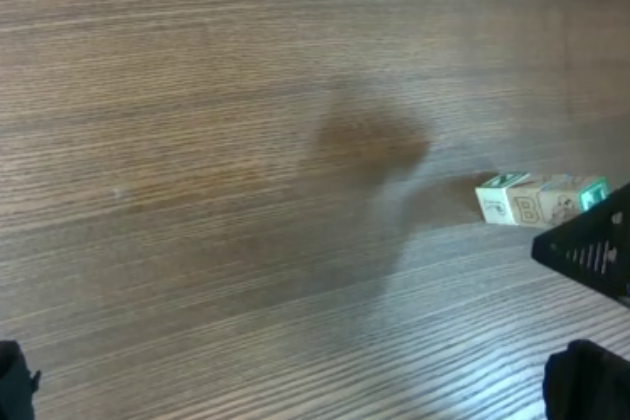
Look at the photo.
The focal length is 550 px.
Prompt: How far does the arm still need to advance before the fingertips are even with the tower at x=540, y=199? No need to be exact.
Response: To be level with the tower at x=540, y=199, the gripper must still advance 10 inches.

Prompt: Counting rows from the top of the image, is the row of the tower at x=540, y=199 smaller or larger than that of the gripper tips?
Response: The row number is smaller for the tower at x=540, y=199.

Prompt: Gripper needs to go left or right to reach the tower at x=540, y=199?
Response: The lateral correction needed for the tower at x=540, y=199 is to the right.

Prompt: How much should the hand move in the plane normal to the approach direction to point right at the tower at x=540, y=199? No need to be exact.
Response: The alignment correction needed for the tower at x=540, y=199 in the gripper frame is 6 inches right and 4 inches down.

